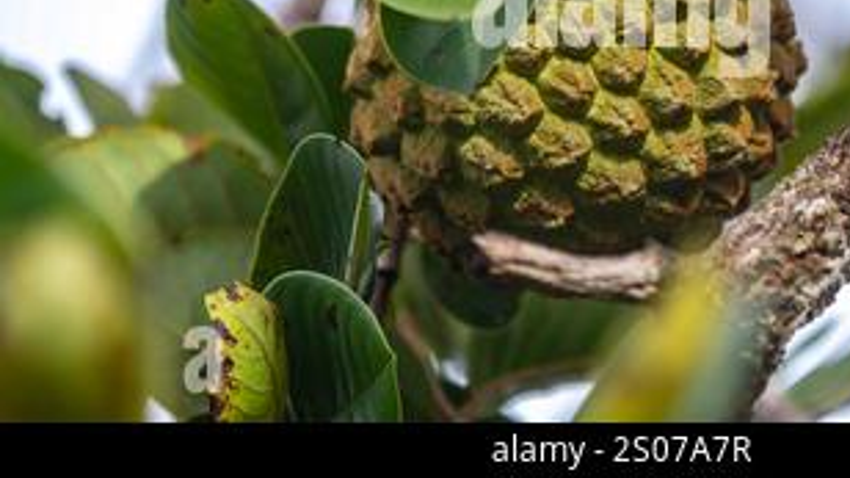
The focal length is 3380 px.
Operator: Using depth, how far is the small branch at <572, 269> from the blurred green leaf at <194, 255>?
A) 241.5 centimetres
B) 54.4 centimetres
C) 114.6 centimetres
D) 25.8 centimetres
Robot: D)
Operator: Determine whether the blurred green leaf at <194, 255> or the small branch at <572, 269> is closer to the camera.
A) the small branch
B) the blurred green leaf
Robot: A)
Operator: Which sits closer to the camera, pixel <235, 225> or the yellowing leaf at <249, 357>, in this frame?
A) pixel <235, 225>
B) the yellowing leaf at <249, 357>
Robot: B)
